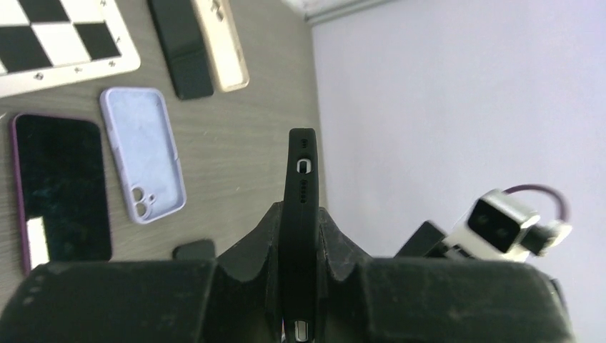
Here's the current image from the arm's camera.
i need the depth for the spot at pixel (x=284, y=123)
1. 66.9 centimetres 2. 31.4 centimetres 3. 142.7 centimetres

1.

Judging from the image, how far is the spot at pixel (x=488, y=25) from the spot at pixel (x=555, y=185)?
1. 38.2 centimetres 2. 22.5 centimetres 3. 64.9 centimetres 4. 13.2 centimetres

1.

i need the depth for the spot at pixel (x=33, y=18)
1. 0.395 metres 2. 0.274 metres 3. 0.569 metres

2.

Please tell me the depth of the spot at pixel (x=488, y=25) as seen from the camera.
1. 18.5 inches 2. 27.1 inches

2.

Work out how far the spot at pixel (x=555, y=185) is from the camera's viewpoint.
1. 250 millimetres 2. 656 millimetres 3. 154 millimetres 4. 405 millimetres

2.

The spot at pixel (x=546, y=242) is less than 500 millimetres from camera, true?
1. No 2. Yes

2.

